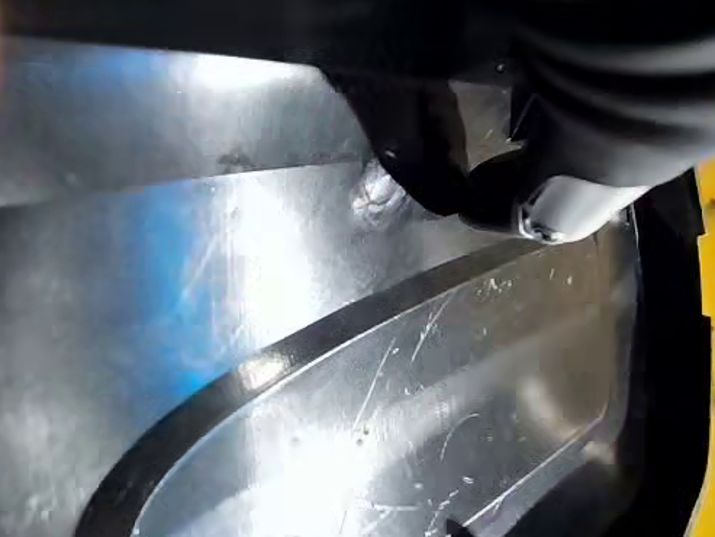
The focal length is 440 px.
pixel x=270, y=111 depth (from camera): 6.8 cm
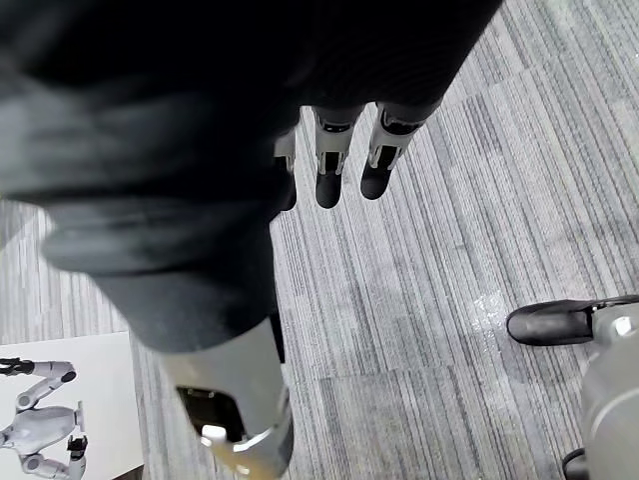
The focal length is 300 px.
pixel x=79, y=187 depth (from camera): 5.2 cm
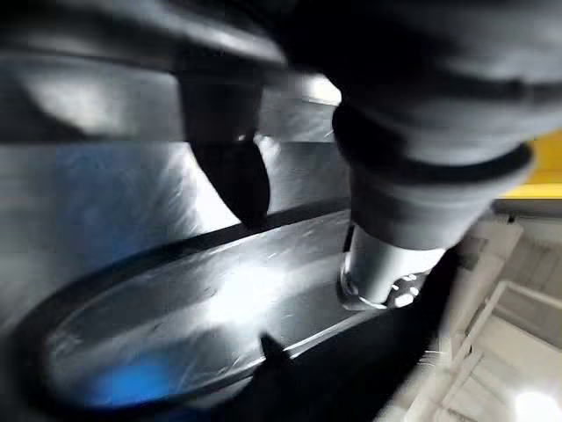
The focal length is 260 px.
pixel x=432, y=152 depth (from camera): 6.3 cm
